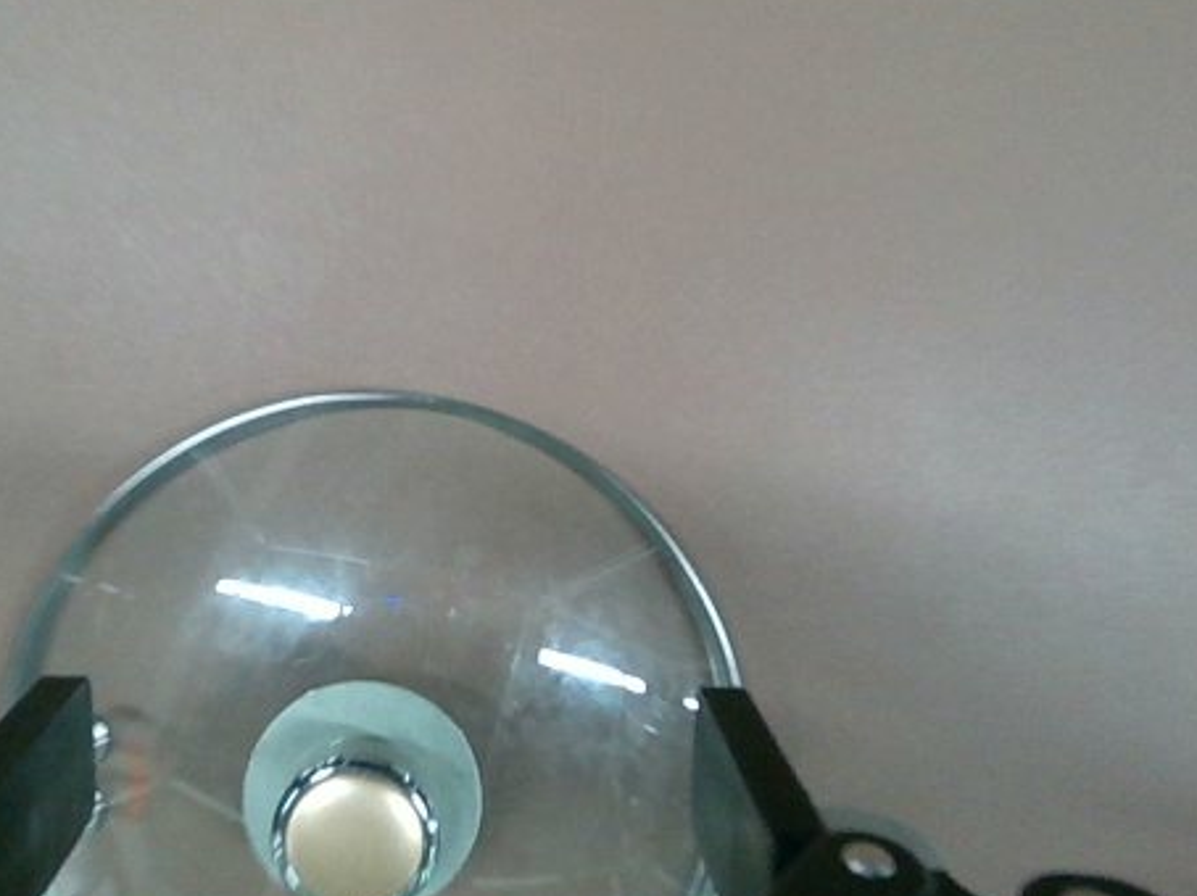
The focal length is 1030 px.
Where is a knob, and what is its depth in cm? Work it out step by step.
Pixel: (354, 828)
Endpoints: (282, 825), (431, 858)
Span in pixels = √((431 - 282)² + (858 - 825)²) = 153 px
True span ≈ 4.2 cm
Depth = focal length × true span / span in pixels = 1030 × 4.2 / 153 = 28.3 cm
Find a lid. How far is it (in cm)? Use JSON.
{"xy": [399, 557], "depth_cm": 33.5}
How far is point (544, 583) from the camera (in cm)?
33.6
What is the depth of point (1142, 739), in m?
0.341
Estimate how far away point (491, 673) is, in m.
0.335
